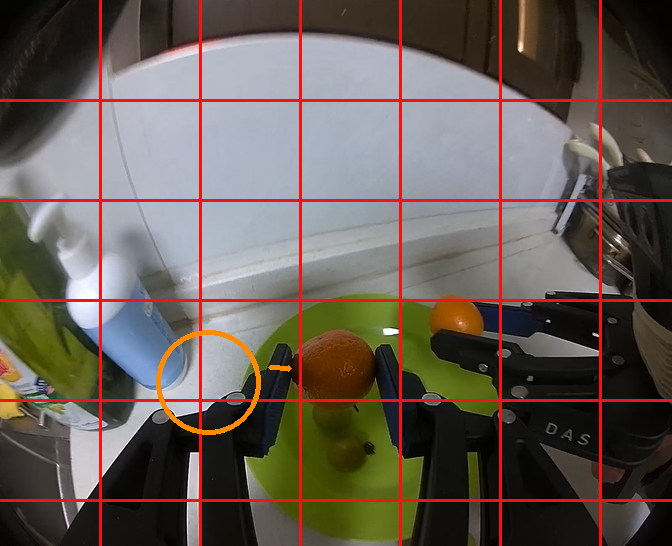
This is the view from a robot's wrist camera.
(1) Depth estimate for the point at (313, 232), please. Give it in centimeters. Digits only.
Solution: 25.2
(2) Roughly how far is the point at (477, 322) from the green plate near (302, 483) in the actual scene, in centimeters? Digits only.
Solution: 15.9
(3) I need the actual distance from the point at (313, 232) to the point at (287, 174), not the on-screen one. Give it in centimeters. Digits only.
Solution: 6.9
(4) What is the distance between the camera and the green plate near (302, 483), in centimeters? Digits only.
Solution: 14.1
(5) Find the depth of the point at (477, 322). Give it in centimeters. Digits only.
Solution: 13.6
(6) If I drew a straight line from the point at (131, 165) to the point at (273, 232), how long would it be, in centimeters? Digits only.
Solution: 14.4
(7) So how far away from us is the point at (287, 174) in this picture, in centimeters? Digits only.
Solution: 19.9
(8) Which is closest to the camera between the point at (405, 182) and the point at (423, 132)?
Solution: point at (423, 132)
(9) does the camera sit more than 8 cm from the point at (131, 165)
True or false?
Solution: True
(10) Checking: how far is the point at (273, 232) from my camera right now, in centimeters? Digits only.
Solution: 23.5
